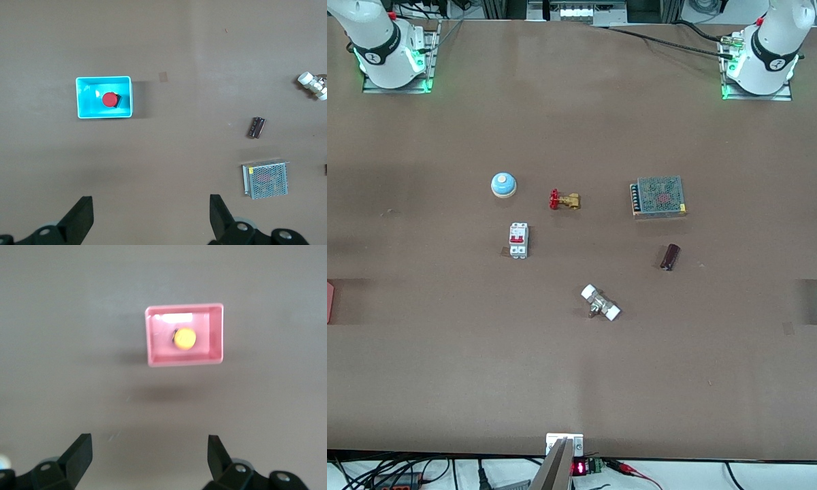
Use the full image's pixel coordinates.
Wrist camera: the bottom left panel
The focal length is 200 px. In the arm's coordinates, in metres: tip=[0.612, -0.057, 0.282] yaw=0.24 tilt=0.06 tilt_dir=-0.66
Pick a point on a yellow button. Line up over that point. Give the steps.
Yellow button: pixel (184, 339)
Where the gripper would land: (154, 374)
Error right in the picture: about 0.057 m
Error up in the picture: about 0.079 m
Picture right, in the arm's axes = (cos(yaw), sin(yaw)) = (cos(0.24), sin(0.24)) = (0.971, 0.238)
Picture up, in the arm's axes = (-sin(yaw), cos(yaw)) = (-0.238, 0.971)
Move = error right * picture right + error up * picture up = 0.057 * (0.971, 0.238) + 0.079 * (-0.238, 0.971) = (0.037, 0.090) m
Goal = tip + move = (0.612, -0.057) + (0.037, 0.090) = (0.649, 0.033) m
Length of the move = sqrt(0.037^2 + 0.090^2) = 0.097 m
Already lined up (within 0.02 m)? 0.097 >= 0.02, so no
